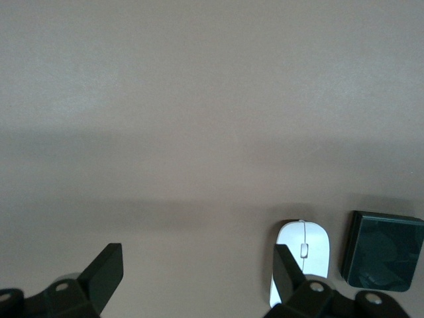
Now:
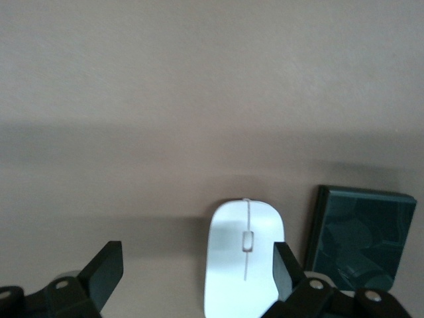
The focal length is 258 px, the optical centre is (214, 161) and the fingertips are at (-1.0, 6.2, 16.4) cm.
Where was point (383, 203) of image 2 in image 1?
[402, 226]
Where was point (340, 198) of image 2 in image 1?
[370, 220]
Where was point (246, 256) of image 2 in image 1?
[303, 261]
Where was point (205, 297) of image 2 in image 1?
[271, 295]
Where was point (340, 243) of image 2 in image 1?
[367, 256]
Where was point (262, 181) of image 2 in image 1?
[312, 208]
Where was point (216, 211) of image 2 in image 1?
[282, 229]
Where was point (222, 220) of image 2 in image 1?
[286, 235]
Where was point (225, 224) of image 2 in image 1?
[288, 238]
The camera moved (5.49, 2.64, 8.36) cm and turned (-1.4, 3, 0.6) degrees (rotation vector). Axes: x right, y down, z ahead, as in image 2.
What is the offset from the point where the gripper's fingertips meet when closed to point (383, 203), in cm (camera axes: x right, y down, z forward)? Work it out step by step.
Same point in image 1: (402, 226)
Lens distortion: small, but there's too little parallax to triangulate reliably
Depth ≈ 19.3 cm
Right of the camera ≈ 12.8 cm
Down from the camera ≈ 3.2 cm
Offset = (right, down, depth) - fingertips = (12.8, 3.2, 19.3) - (-1.0, 6.2, 16.4) = (13.8, -3.0, 2.9) cm
Is that point where the fingertips would close? no
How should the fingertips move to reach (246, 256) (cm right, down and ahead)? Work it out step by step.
Same point in image 1: (303, 261)
Lens distortion: small
Without the rotation = (303, 261) rotated by (1.4, -3, -0.6) degrees = (288, 251)
Parallax in x = 288 - 246 = 42 px
Pixels from centre = 288 - 214 = 74 px
Depth = (focal length × move right - pixels from centre × move ahead) / parallax = (258 × 5.49 - 74 × 8.36) / 42 = (1416.42 - 618.64) / 42 = 797.78 / 42 = 19.0 cm
Right of the camera = (x - centre x) × depth / focal length = (246 - 214) × 19.0 / 258 = 2.4 cm
Down from the camera = (y - centre y) × depth / focal length = (256 - 161) × 19.0 / 258 = 7.0 cm
Offset = (right, down, depth) - fingertips = (2.4, 7.0, 19.0) - (-1.0, 6.2, 16.4) = (3.4, 0.8, 2.6) cm
Is that point where the fingertips would close? no
